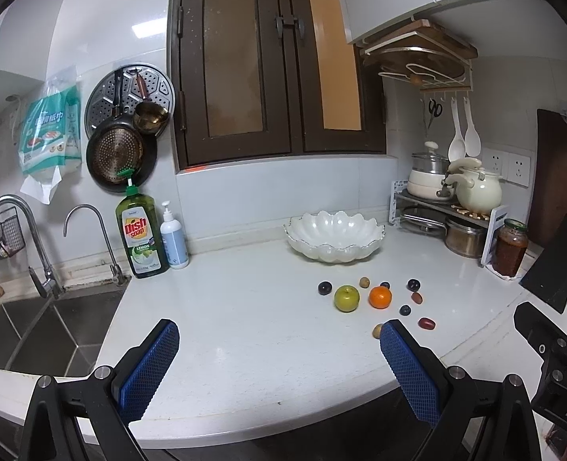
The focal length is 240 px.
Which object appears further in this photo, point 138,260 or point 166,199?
point 166,199

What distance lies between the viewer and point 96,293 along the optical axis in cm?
56.9

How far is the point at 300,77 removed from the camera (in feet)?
2.36

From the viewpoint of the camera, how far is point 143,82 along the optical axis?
512 millimetres

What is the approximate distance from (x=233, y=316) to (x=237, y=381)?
0.16 meters

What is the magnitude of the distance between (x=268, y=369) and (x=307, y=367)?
0.188 ft

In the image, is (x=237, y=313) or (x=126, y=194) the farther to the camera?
(x=126, y=194)

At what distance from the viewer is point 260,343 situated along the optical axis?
0.37 meters

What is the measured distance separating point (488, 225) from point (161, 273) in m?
0.91

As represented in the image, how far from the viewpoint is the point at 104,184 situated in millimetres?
563

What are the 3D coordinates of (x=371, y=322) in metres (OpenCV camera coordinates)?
(0.160, 0.163, 0.396)

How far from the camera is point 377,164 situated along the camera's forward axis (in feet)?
2.72

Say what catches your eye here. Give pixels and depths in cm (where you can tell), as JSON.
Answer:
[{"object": "empty white scalloped bowl", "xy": [334, 241]}, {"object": "orange", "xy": [380, 296], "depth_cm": 42.5}, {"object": "dish soap bottle", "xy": [140, 233], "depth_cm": 56.0}, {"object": "sink", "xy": [24, 331]}, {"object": "small brown fruit", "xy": [377, 330]}, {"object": "pump bottle", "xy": [174, 243], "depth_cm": 61.1}]

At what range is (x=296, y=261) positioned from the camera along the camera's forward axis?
0.64 m

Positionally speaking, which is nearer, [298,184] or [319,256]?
[319,256]

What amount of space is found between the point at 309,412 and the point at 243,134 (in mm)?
747

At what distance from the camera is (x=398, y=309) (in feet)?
1.38

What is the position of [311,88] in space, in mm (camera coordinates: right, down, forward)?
(96, -492, 742)
